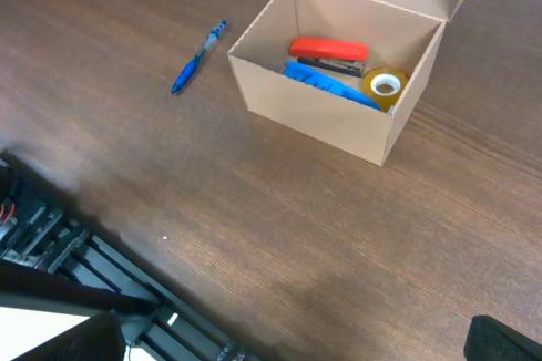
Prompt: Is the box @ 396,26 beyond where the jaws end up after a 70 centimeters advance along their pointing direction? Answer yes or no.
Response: no

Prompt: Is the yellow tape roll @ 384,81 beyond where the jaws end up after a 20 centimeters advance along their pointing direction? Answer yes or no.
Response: yes

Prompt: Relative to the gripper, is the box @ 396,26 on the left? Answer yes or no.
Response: no

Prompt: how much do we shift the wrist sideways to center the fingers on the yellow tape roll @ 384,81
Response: The horizontal offset in the image from the tool tip to the yellow tape roll @ 384,81 is 0.109 meters to the right.

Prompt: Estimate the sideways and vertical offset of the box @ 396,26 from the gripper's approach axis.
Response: In the end effector's frame, pointing the fingers straight at the box @ 396,26 calls for a shift of 0.111 meters to the right and 0.081 meters up.

